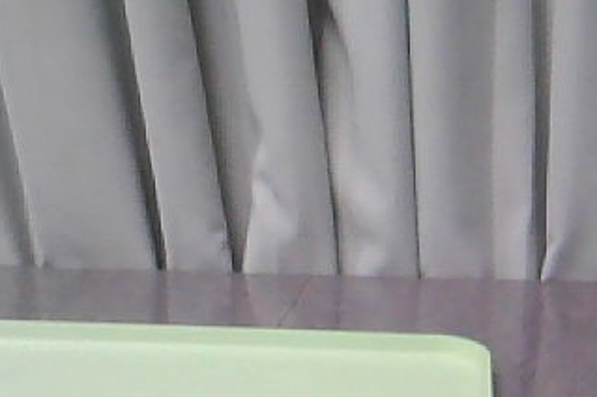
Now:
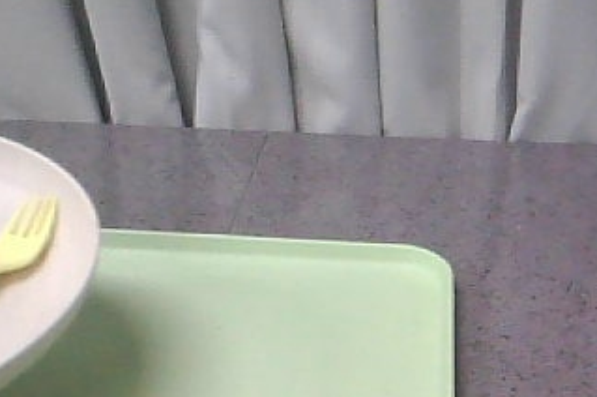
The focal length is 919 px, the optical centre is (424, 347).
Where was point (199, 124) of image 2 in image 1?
[247, 269]
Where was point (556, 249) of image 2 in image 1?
[592, 350]
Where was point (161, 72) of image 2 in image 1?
[216, 221]
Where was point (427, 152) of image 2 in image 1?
[462, 287]
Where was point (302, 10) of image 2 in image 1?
[346, 163]
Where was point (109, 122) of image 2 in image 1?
[164, 268]
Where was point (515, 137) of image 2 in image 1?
[547, 276]
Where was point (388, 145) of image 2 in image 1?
[425, 286]
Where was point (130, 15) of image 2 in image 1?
[190, 169]
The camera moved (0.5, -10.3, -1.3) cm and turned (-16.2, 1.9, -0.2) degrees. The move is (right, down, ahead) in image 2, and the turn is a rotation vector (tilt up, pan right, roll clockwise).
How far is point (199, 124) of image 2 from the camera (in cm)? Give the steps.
In image 1: (247, 269)
Lens distortion: small
Corrected for the turn = (247, 269) rotated by (16.2, -1.9, 0.2) degrees = (203, -9)
Disparity in y = -9 - 124 = -133 px
Pixels from centre = -9 - 347 = -356 px
Depth = (focal length × move down - pixels from centre × move ahead) / disparity = (919 × (-10.3) - (-356) × (-1.3)) / (-133) = (-9465.7 - 462.8) / (-133) = -9928.5 / (-133) = 74.7 cm
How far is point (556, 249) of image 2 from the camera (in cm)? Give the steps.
In image 1: (592, 350)
Lens distortion: small
Corrected for the turn = (592, 350) rotated by (16.2, -1.9, 0.2) degrees = (567, 85)
Disparity in y = 85 - 249 = -164 px
Pixels from centre = 85 - 347 = -262 px
Depth = (focal length × move down - pixels from centre × move ahead) / disparity = (919 × (-10.3) - (-262) × (-1.3)) / (-164) = (-9465.7 - 340.6) / (-164) = -9806.3 / (-164) = 59.8 cm
